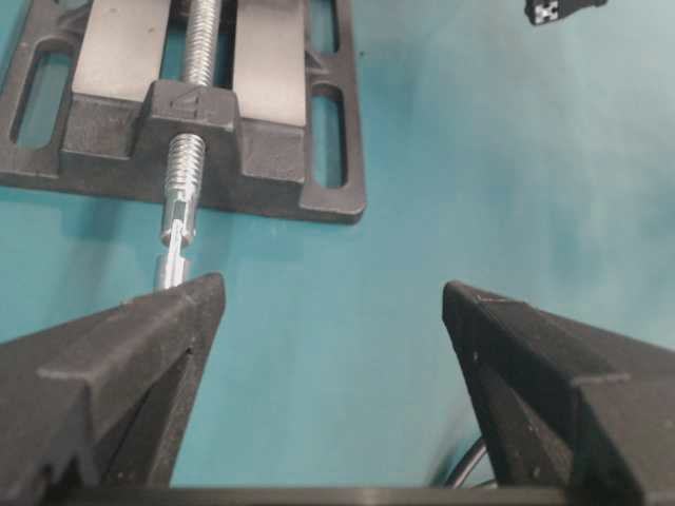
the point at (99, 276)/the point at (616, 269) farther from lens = point at (616, 269)
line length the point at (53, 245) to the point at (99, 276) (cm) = 2.4
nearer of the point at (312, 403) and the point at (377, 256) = point at (312, 403)
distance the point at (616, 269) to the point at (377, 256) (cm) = 13.1
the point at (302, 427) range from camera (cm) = 26.0
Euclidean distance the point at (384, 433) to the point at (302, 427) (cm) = 3.4
